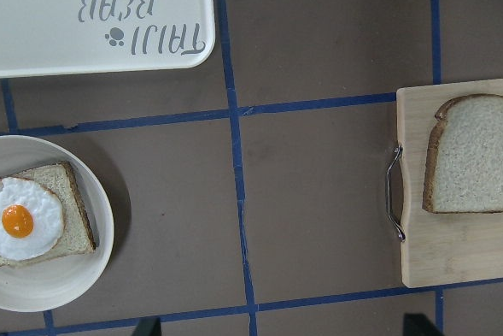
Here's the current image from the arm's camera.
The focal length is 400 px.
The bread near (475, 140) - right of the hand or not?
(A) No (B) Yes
B
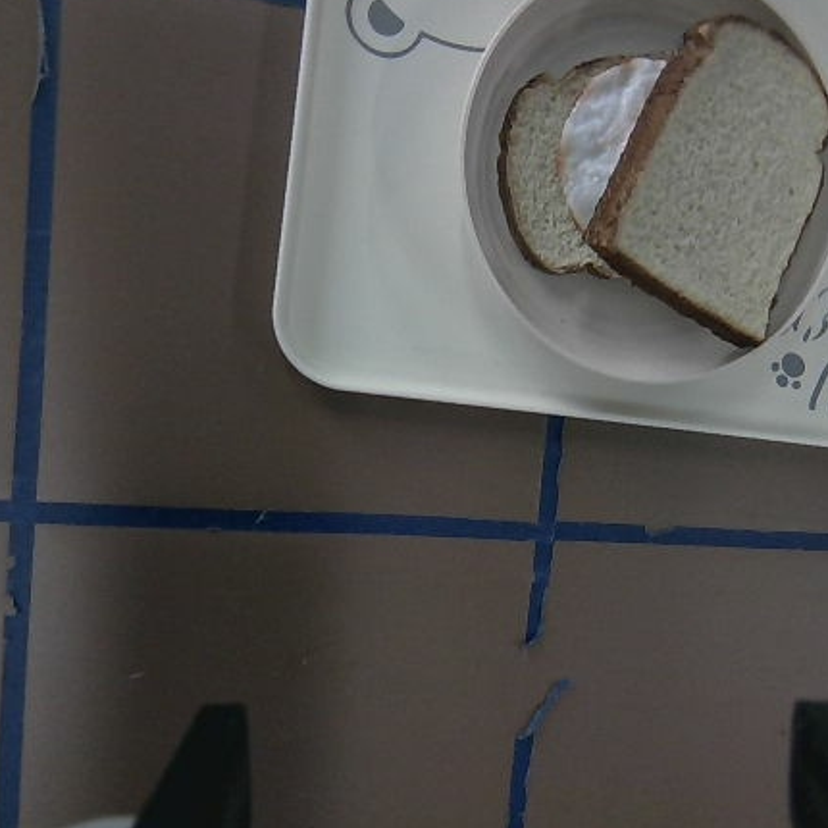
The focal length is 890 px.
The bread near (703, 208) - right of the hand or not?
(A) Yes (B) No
A
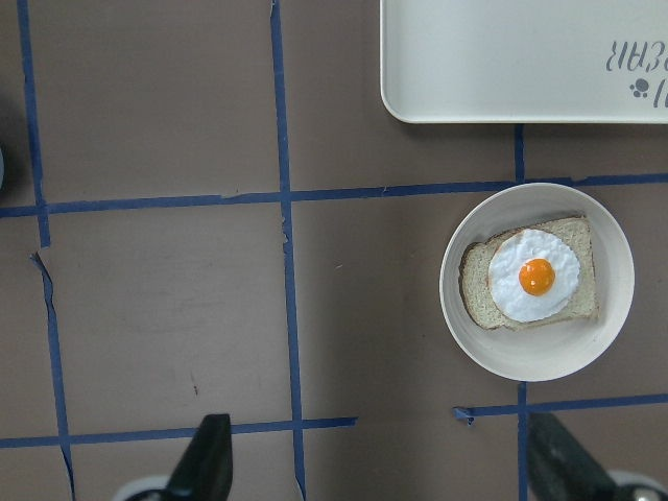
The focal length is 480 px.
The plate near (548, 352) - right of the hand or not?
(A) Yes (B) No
A
